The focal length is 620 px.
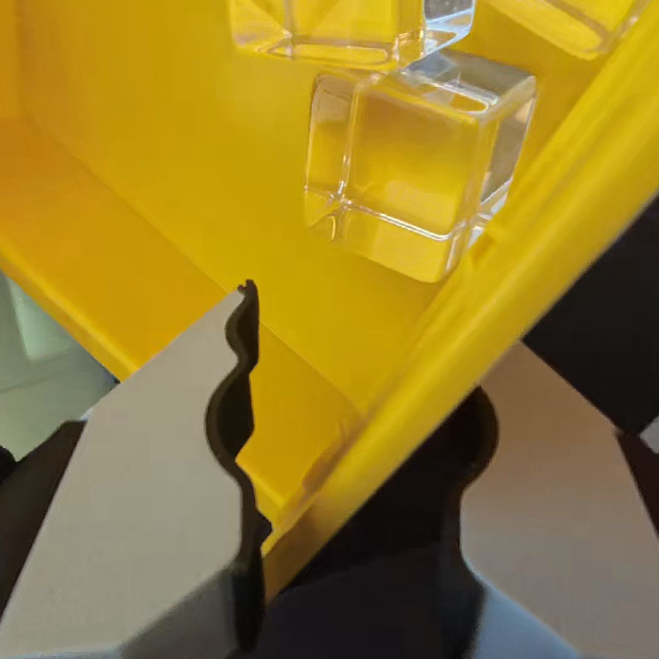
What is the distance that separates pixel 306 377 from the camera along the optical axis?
0.766 feet

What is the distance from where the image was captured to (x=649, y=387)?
418mm

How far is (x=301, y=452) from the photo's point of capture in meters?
0.217

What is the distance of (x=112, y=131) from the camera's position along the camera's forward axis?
243mm

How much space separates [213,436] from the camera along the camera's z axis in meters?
0.091

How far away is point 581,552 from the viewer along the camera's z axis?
71mm

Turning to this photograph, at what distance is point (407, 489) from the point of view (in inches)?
12.06

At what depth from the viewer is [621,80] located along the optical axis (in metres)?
0.085

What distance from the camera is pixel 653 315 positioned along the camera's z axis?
1.391 feet
